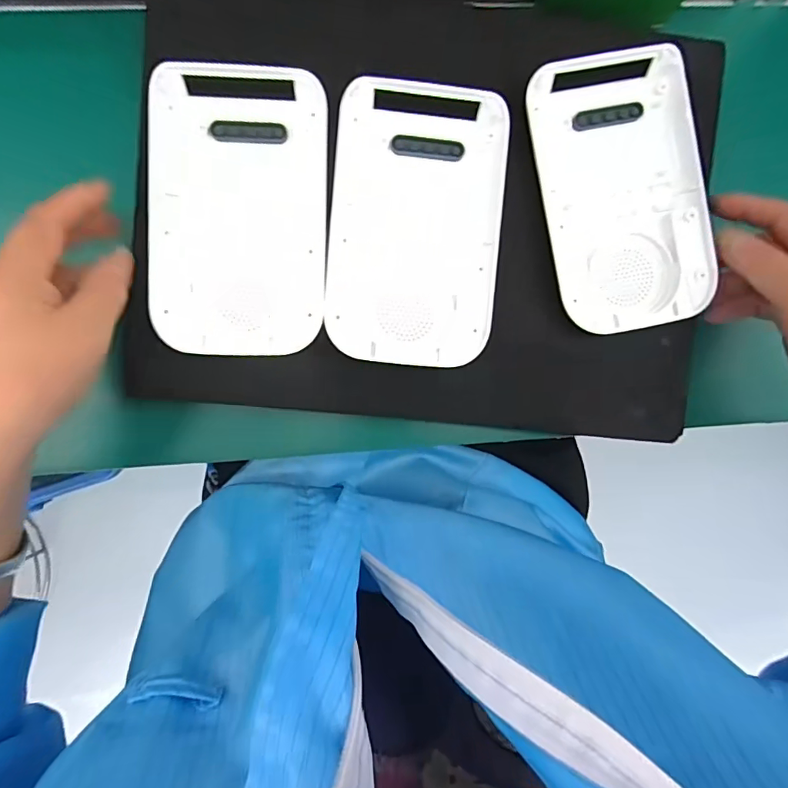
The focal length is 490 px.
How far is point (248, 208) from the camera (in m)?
0.270
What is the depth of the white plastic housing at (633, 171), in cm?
29.2
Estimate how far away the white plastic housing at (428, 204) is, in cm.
28.0
